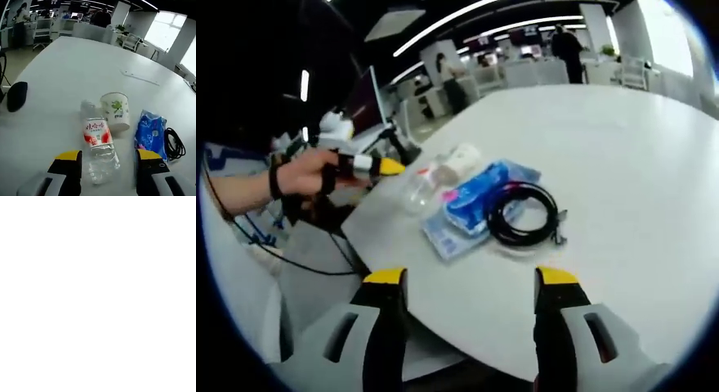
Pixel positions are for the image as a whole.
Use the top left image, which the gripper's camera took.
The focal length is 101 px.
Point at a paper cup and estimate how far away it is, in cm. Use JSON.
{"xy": [115, 110], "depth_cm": 21.3}
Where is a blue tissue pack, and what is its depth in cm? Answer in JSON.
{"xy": [150, 133], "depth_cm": 24.4}
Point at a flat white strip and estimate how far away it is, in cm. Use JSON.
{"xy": [140, 77], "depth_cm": 51.8}
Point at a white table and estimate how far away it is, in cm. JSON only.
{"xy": [67, 74], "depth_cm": 32.8}
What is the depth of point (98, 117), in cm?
18.9
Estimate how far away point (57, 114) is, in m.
0.216
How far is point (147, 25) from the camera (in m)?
3.220
